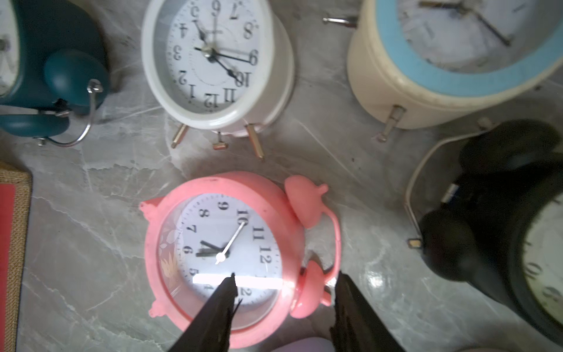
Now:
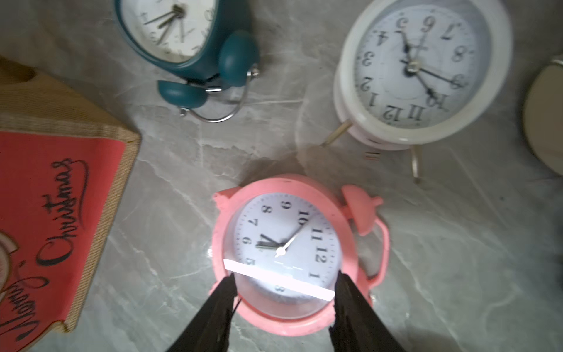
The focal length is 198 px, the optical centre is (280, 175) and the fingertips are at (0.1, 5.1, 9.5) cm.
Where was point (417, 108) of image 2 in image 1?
[229, 91]
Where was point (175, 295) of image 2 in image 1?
[95, 326]
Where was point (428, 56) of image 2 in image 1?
[225, 38]
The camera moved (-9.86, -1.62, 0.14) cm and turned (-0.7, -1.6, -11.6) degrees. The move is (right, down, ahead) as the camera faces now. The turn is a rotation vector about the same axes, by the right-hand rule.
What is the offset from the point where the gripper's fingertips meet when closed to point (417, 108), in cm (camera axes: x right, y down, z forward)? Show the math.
Match in image 1: (229, 91)
Lens distortion: small
With the camera's turn undone = (229, 91) rotated by (0.7, 1.6, 11.6) degrees = (253, 81)
Parallax in x = 253 - 417 = -164 px
Pixels from centre = 253 - 280 = -27 px
Depth = (focal length * move right - pixels from centre * move ahead) / parallax = (198 * (-9.86) - (-27) * 0.14) / (-164) = (-1952.28 - (-3.78)) / (-164) = -1948.5 / (-164) = 11.9 cm
Right of the camera ~ 8.3 cm
Down from the camera ~ -3.7 cm
From the fingertips = (right, down, depth) - fingertips = (8.3, -3.7, 11.9) - (0.1, 5.1, 9.5) = (8.2, -8.8, 2.4) cm
Would the fingertips close on that exact spot? no
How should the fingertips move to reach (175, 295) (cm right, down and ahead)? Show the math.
Match in image 1: (95, 326)
Lens distortion: small
With the camera's turn undone = (95, 326) rotated by (0.7, 1.6, 11.6) degrees = (81, 280)
Parallax in x = 81 - 175 = -94 px
Pixels from centre = 81 - 280 = -199 px
Depth = (focal length * move right - pixels from centre * move ahead) / parallax = (198 * (-9.86) - (-199) * 0.14) / (-94) = (-1952.28 - (-27.86)) / (-94) = -1924.42 / (-94) = 20.5 cm
Right of the camera ~ -10.9 cm
Down from the camera ~ 11.7 cm
From the fingertips = (right, down, depth) - fingertips = (-10.9, 11.7, 20.5) - (0.1, 5.1, 9.5) = (-11.0, 6.6, 11.0) cm
Would the fingertips close on that exact spot? no
